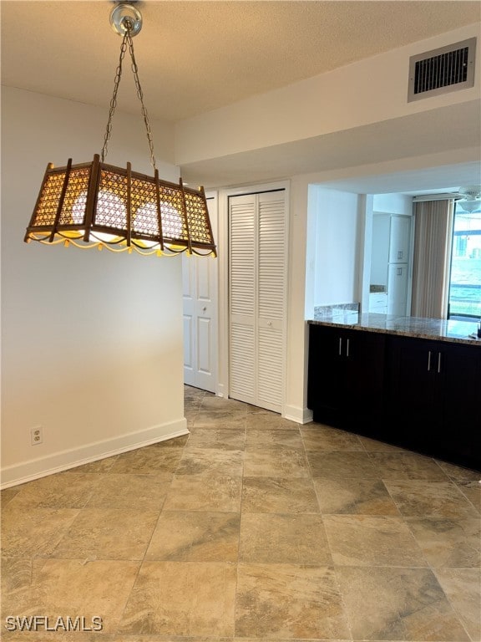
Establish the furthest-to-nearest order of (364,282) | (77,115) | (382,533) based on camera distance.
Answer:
(364,282) → (77,115) → (382,533)

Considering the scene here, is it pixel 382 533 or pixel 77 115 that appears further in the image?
pixel 77 115

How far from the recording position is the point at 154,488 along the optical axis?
2.99 m

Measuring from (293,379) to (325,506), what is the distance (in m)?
1.57

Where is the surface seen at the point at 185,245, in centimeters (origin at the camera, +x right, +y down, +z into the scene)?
(-23, -32, 193)

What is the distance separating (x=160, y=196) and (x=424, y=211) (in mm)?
5490

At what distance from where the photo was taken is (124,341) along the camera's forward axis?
3.50m

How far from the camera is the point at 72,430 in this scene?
330 centimetres

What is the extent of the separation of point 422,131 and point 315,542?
91.9 inches

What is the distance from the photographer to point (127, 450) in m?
3.58

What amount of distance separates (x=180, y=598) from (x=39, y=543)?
0.88m

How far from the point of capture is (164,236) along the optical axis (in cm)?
184

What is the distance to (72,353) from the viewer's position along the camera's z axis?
323 centimetres

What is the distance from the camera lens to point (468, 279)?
6277mm

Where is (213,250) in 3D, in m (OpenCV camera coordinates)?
(-0.12, -0.32, 2.07)

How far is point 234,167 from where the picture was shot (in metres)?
3.65

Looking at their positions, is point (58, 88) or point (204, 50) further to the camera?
point (58, 88)

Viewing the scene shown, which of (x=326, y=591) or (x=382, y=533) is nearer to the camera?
(x=326, y=591)

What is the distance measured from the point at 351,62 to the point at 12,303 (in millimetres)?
2467

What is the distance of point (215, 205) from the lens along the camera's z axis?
475 centimetres

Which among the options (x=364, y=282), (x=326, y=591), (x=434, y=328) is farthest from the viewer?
(x=364, y=282)

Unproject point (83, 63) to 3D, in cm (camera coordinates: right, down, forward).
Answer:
(-85, -140, 247)

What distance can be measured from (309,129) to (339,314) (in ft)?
6.92
